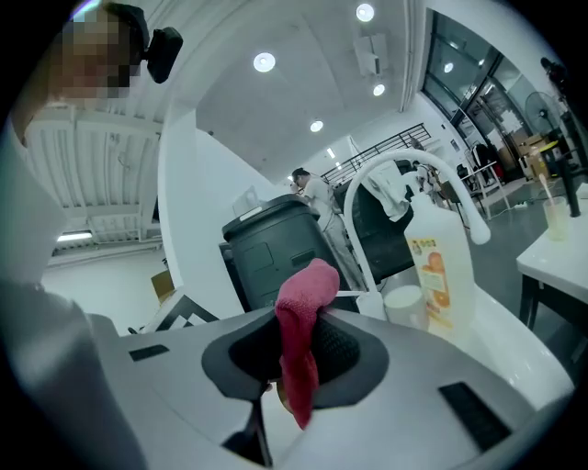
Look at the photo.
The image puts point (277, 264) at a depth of 694 mm.
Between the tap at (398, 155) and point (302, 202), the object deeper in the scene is point (302, 202).
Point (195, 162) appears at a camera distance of 776 mm.
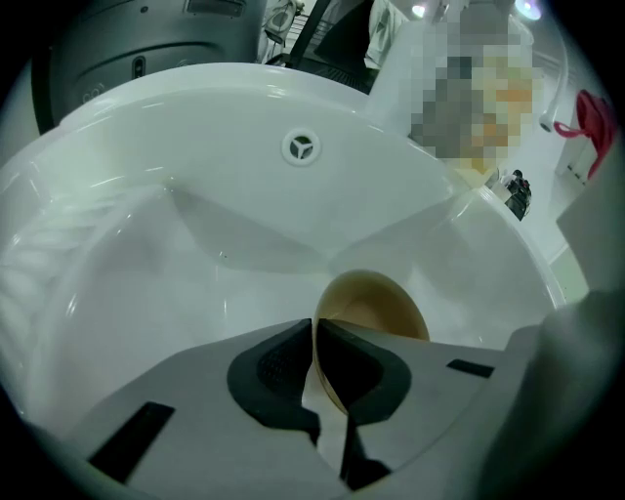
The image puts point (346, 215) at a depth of 134 mm.
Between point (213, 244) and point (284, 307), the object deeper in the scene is point (284, 307).
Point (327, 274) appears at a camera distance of 157 mm.
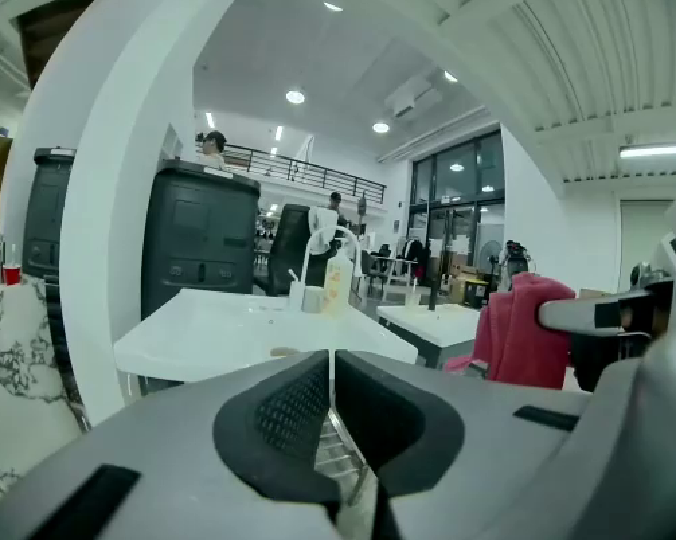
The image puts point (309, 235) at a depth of 1354 mm.
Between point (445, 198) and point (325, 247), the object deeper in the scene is point (445, 198).
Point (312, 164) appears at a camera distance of 6155 mm.
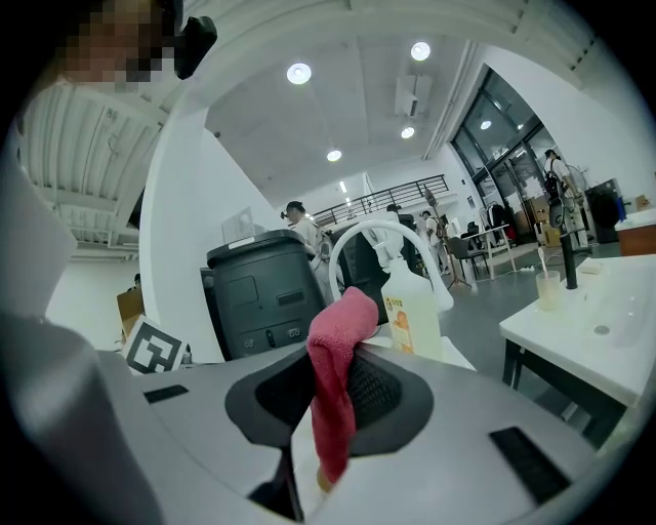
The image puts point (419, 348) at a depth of 246 mm.
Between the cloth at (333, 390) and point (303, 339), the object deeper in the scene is point (303, 339).
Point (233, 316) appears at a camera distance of 678 mm.
